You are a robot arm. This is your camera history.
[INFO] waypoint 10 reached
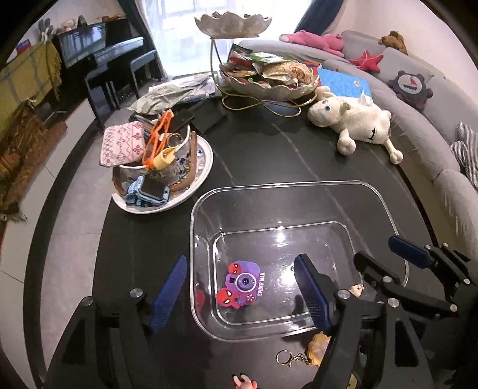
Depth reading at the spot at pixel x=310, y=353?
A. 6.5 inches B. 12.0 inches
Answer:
A
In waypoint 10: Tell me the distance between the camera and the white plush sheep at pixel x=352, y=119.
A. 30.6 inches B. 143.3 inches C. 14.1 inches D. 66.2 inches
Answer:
C
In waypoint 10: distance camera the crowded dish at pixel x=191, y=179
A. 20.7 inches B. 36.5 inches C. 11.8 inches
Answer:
C
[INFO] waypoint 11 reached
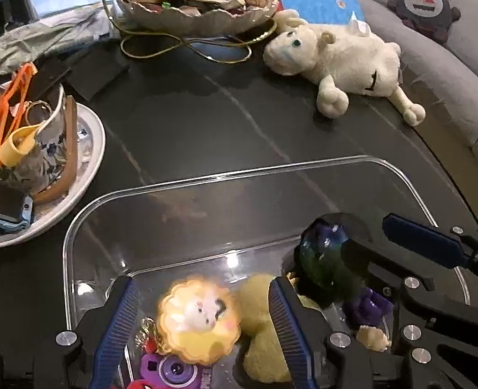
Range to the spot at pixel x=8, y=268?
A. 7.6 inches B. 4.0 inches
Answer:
A
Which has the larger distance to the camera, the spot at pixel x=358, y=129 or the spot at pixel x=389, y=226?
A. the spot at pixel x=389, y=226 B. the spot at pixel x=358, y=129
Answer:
B
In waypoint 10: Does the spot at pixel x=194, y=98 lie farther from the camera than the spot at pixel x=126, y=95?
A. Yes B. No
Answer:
B
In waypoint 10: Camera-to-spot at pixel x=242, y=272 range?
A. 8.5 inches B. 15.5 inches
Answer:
A
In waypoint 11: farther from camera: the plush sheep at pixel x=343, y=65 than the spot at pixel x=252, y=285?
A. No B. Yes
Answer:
B
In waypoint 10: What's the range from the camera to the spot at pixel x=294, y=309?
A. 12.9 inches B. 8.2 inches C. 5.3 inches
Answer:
B
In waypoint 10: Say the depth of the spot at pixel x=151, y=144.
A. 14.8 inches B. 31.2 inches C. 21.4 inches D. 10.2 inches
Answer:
D
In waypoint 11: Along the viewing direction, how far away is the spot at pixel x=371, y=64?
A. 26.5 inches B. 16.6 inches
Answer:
B
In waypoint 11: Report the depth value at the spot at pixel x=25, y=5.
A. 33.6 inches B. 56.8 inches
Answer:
B
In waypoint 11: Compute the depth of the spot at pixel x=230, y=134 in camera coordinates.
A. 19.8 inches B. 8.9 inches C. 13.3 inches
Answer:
C
